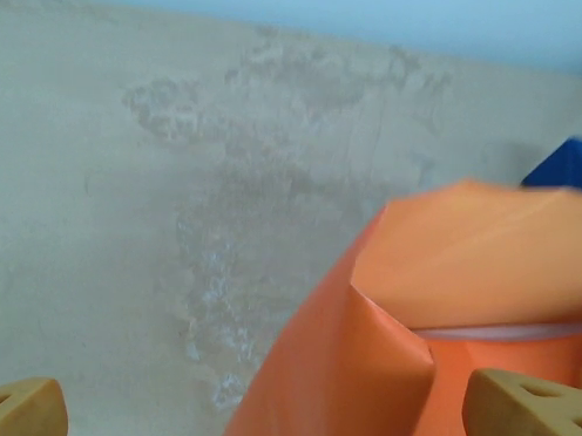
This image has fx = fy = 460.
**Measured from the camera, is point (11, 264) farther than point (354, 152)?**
No

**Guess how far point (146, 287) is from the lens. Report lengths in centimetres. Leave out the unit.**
29.1

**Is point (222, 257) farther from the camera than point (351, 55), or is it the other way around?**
point (351, 55)

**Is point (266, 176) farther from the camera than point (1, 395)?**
Yes

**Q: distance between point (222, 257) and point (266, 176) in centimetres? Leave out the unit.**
9.1

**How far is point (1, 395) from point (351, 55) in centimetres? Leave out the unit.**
52.1

